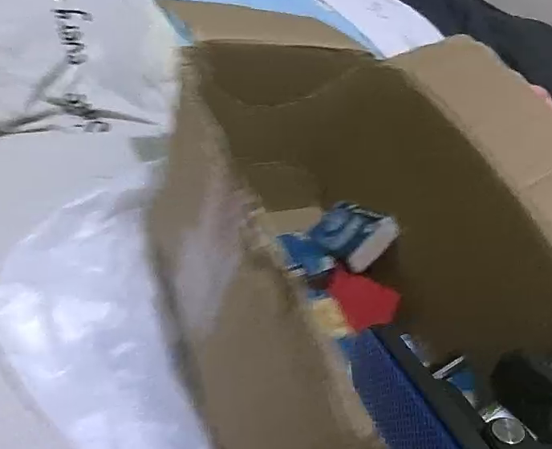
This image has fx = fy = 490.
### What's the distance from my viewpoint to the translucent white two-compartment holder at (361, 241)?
not visible

### Locate a plastic bag and estimate the distance from the camera (inches).
(103, 357), 10 inches

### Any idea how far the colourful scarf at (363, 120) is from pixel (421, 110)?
no colourful scarf in view

